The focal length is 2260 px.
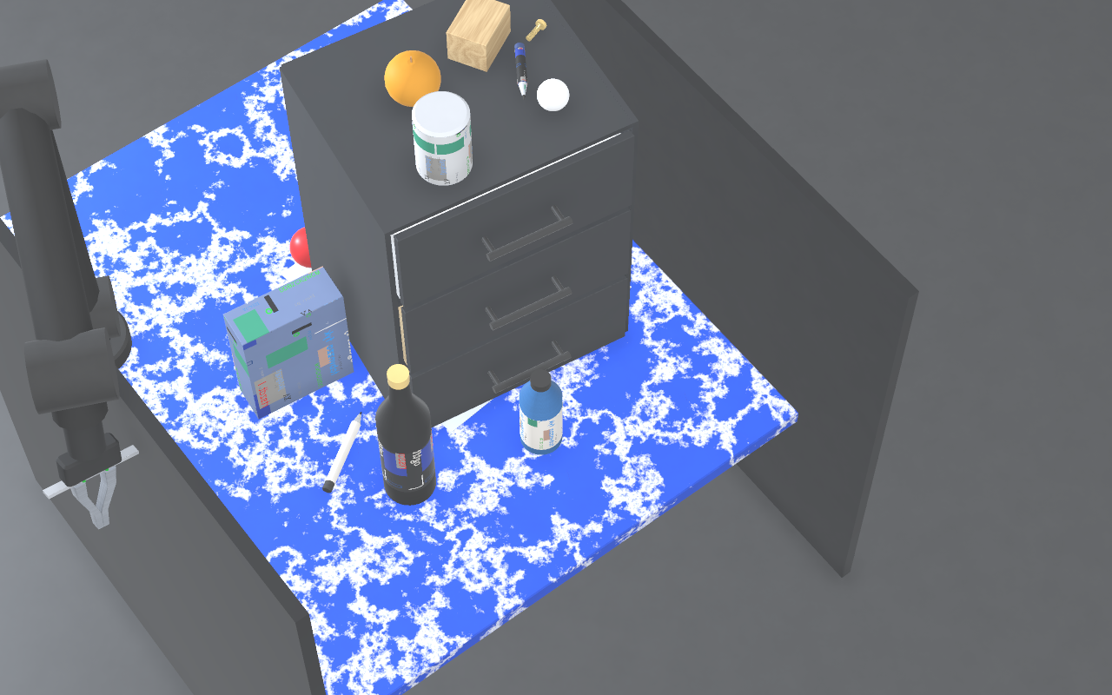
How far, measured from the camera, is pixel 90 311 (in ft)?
10.76

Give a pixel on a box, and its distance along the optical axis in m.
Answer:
(289,342), 3.226 m

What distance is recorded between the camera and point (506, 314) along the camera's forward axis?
317.6cm

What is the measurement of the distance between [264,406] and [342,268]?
0.25 m

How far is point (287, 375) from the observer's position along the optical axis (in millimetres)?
3290

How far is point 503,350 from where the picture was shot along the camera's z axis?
3.25m

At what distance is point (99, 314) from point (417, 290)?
1.809 feet

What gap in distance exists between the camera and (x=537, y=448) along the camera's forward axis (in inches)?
129.64

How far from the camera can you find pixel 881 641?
3.98 m

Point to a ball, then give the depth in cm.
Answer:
(552, 95), 296.2 cm

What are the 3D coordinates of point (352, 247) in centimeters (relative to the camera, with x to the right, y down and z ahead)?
(-27.9, -13.8, 310.3)

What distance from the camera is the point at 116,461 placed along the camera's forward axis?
2953mm

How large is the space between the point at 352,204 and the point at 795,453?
1.21m

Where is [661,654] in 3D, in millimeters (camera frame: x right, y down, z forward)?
(185, 537, 3961)

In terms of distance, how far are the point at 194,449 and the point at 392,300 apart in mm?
477

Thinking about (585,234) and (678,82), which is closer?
(585,234)

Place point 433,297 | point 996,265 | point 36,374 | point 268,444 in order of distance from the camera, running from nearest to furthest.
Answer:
point 36,374 → point 433,297 → point 268,444 → point 996,265

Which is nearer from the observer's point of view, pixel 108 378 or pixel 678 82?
pixel 108 378

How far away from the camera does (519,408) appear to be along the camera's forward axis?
3241 mm
